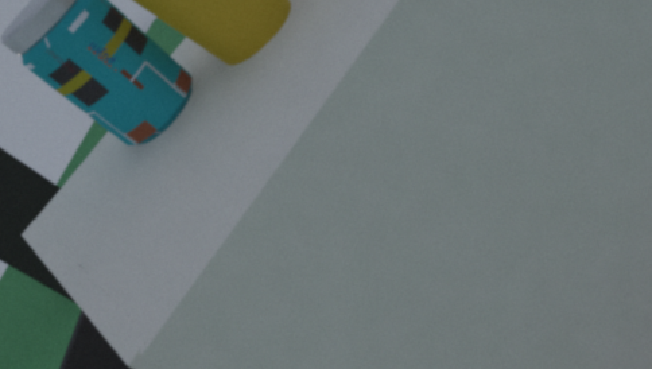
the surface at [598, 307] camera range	50.9 cm.
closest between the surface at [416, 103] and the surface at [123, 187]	The surface at [416, 103].
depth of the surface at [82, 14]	41.4 cm.
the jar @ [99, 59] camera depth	42.3 cm.
